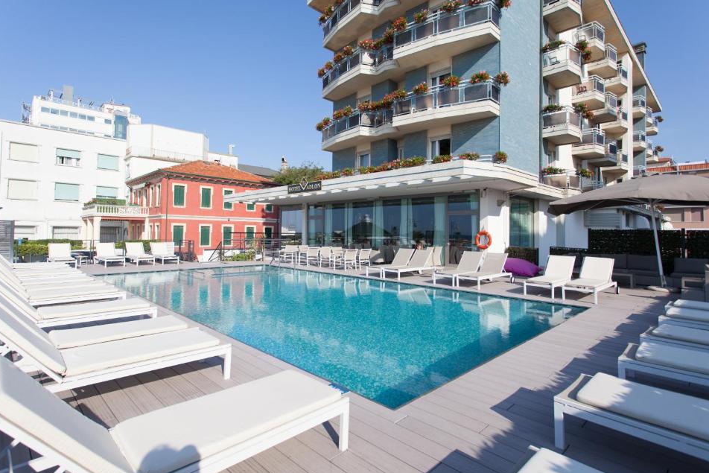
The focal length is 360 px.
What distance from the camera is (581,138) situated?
1707 cm

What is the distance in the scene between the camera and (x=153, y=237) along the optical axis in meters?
25.8

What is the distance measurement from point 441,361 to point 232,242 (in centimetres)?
2280

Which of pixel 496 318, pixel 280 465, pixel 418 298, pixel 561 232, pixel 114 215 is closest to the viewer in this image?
pixel 280 465

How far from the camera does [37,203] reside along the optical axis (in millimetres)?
27479

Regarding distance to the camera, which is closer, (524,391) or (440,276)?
(524,391)

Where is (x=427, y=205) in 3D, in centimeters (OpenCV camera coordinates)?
(289, -120, 1437)

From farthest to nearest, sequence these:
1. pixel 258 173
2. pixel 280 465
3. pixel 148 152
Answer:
pixel 258 173 > pixel 148 152 > pixel 280 465

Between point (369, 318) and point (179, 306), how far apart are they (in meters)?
4.30

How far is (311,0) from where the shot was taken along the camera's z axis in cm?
2078

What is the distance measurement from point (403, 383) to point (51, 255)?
1562 centimetres

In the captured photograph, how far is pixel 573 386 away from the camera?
2.57 m

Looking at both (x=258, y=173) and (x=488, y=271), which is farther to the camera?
(x=258, y=173)

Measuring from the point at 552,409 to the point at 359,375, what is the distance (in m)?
2.10

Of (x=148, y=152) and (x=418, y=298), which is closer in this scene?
(x=418, y=298)

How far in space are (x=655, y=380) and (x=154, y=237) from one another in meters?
28.0

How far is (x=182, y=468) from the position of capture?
1666 millimetres

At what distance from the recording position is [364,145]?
18482 mm

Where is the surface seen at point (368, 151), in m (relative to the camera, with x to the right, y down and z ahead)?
(0.68, -4.28, 18.38)

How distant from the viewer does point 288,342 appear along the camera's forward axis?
557cm

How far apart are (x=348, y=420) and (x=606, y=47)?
24938 mm

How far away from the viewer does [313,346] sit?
17.7ft

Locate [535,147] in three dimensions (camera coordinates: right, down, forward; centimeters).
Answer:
(798, -389, 1609)
